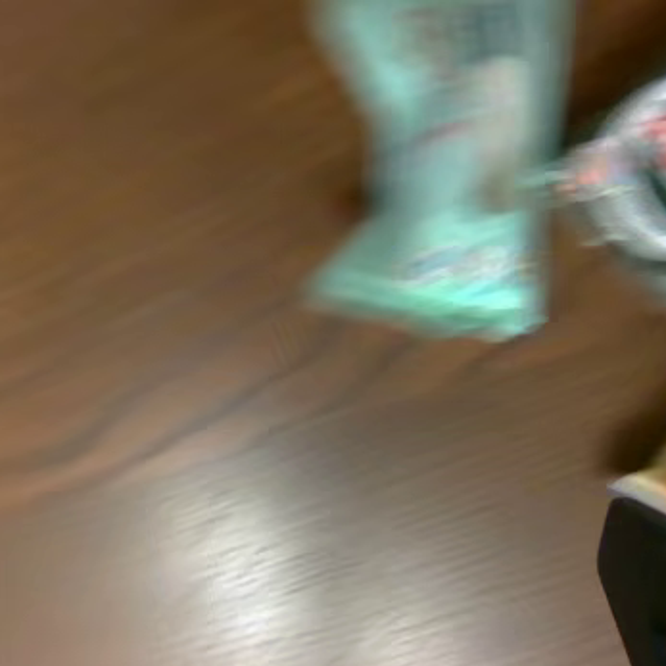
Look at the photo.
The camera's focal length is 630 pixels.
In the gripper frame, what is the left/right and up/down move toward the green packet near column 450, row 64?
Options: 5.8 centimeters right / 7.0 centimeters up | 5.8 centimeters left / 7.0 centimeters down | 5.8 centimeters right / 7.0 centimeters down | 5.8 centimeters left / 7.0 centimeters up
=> 5.8 centimeters right / 7.0 centimeters up
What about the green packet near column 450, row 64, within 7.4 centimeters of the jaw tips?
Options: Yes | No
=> No
